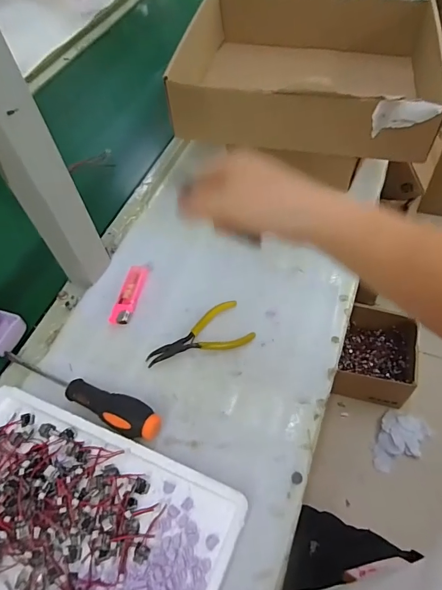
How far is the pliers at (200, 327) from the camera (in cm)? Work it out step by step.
Opposite edges: (146, 361), (253, 332)
Physical span across the view ≈ 12.4 cm
Span in the image = √((253 − 146)² + (361 − 332)²) = 111 px
Focal length ≈ 410 px
Distance = focal length × physical span / span in the image = 410 × 12.4 / 111 = 45.8 cm
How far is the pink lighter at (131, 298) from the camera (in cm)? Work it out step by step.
Opposite edges: (141, 265), (116, 324)
Physical span across the view ≈ 7.6 cm
Span in the image = √((141 − 116)² + (324 − 265)²) = 64 px
Distance = focal length × physical span / span in the image = 410 × 7.6 / 64 = 48.7 cm
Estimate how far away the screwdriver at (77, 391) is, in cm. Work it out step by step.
Opposite edges: (8, 352), (153, 440)
Physical span across the view ≈ 17.4 cm
Span in the image = √((153 − 8)² + (440 − 352)²) = 170 px
Distance = focal length × physical span / span in the image = 410 × 17.4 / 170 = 42.0 cm
